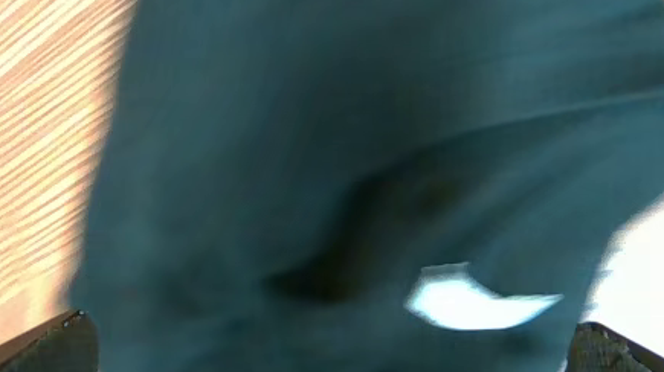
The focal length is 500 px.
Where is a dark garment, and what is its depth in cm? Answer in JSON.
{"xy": [412, 102], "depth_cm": 20.2}
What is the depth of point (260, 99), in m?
0.213
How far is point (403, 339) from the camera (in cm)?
22.2
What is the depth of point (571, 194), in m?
0.198
